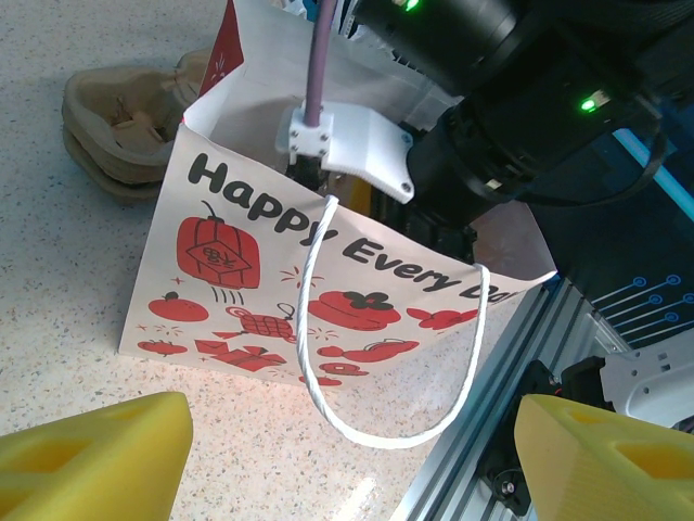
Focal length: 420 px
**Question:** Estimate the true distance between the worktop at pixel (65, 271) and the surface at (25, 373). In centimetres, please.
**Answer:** Approximately 8.8 centimeters.

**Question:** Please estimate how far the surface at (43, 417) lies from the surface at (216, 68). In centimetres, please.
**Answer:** It's about 28.0 centimeters.

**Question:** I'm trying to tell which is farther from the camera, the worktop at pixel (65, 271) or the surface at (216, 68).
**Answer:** That's the worktop at pixel (65, 271).

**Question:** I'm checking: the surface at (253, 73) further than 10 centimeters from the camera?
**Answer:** yep

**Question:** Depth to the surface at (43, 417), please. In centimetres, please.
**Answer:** I'd say 30.6 centimeters.

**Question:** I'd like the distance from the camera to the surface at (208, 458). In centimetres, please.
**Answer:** The depth is 34.4 centimeters.

